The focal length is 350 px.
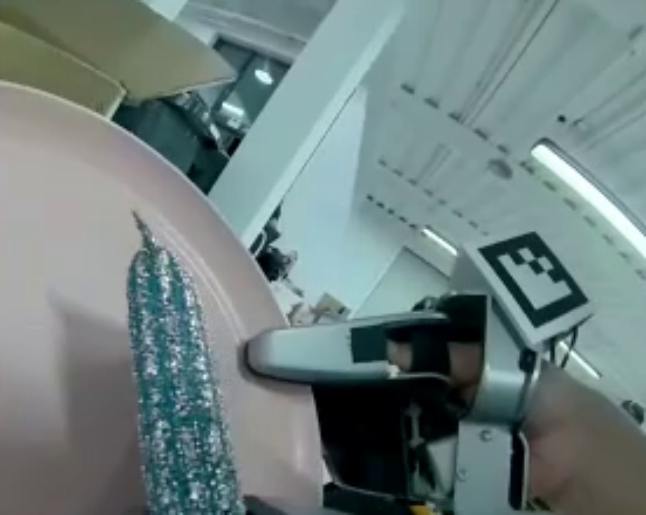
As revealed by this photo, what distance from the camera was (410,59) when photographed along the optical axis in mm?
2750

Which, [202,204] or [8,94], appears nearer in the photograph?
[8,94]

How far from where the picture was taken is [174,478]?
0.063 meters

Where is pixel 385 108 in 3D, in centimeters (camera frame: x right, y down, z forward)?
(63.9, -143.3, 353.1)

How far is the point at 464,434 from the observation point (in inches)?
6.32

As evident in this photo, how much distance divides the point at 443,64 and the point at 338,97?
1.518 meters

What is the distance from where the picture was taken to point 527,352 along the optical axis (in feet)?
0.539

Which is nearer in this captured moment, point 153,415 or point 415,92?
point 153,415

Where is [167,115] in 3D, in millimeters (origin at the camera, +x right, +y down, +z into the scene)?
(-464, -471, 1035)

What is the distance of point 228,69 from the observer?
659 mm

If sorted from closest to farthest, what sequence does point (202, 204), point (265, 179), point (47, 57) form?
point (202, 204) → point (47, 57) → point (265, 179)

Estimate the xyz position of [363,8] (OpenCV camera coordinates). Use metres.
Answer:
(0.253, -1.163, 1.598)

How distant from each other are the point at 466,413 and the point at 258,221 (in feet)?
4.795

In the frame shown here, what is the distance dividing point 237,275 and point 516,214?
13.422 feet

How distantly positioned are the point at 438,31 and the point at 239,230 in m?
2.012

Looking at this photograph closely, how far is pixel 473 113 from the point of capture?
2.901 m

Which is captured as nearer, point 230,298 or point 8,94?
point 8,94

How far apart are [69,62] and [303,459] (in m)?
0.510

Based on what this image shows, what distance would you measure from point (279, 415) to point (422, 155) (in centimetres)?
412.2

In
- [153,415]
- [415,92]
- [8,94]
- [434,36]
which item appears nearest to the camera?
[153,415]

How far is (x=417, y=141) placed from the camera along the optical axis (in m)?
3.777

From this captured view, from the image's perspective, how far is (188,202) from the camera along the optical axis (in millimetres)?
197

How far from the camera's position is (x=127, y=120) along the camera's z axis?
3.076 feet
